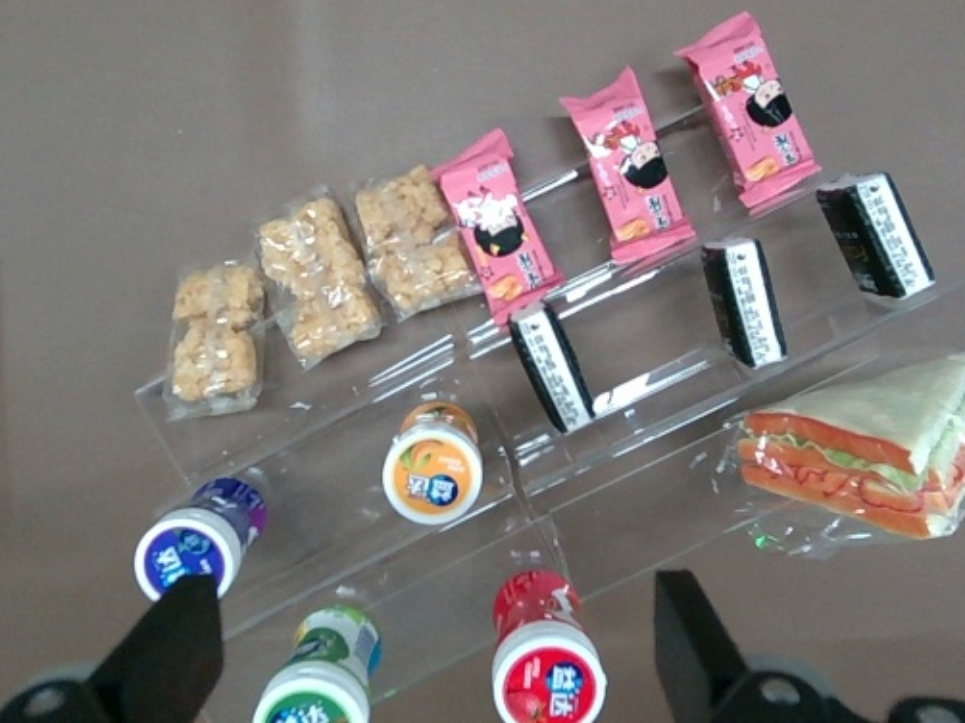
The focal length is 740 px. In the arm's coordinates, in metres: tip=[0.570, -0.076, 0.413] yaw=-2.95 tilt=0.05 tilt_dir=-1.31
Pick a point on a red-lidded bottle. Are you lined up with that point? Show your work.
Red-lidded bottle: pixel (544, 679)
Spot straight below the gripper: (483, 353)
Error right in the image ≈ 0.031 m
Error up in the image ≈ -0.134 m
Image right, in the arm's axes = (cos(yaw), sin(yaw)) = (cos(-2.95), sin(-2.95)) = (-0.982, -0.190)
Image up, in the arm's axes = (-sin(yaw), cos(yaw)) = (0.190, -0.982)
Move = error right * image right + error up * image up = 0.031 * (-0.982, -0.190) + (-0.134) * (0.190, -0.982) = (-0.056, 0.126) m
Goal = tip + move = (0.570, -0.076) + (-0.056, 0.126) = (0.514, 0.050) m
Distance to move = sqrt((-0.056)^2 + 0.126^2) = 0.138 m
Lined up (within 0.02 m)? 0.138 >= 0.02, so no
